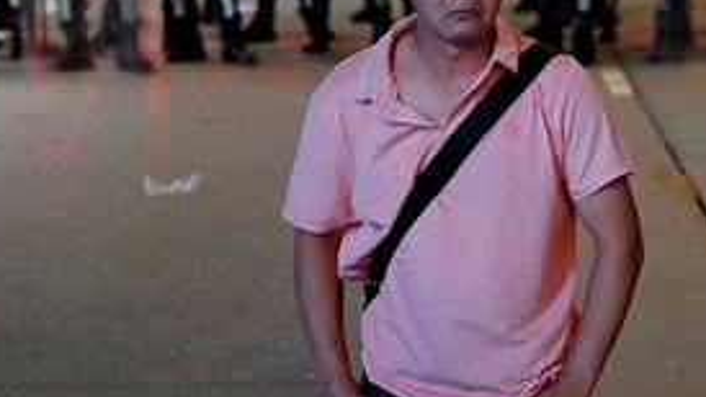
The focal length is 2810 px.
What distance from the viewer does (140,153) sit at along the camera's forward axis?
11561 millimetres

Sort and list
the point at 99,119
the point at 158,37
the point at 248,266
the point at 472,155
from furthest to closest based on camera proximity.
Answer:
the point at 158,37, the point at 99,119, the point at 248,266, the point at 472,155

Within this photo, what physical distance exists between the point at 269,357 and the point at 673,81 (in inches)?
279

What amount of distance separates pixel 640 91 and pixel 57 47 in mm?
3684

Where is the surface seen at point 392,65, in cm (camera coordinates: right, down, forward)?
(7, -22, 474)

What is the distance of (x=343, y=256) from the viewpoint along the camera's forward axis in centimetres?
478

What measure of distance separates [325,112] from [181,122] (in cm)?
796

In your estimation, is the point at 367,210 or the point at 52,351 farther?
the point at 52,351

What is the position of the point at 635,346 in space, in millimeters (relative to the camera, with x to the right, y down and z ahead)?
(755, 397, 7499)

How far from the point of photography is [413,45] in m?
4.76

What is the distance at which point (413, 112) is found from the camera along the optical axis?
4.65 meters

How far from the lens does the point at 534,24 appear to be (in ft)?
55.3

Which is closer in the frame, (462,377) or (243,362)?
(462,377)

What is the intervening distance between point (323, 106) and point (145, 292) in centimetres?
380

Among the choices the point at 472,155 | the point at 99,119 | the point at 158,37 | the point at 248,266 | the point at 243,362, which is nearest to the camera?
the point at 472,155

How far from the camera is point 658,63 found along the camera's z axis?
15.1 meters

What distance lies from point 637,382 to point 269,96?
22.2 feet

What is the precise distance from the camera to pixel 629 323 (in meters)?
7.80

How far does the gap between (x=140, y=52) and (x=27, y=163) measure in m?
3.92

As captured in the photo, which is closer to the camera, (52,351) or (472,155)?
(472,155)

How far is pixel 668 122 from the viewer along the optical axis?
12419 millimetres

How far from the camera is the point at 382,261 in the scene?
473 cm

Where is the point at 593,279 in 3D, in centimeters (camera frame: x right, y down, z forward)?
(40, 13, 462)
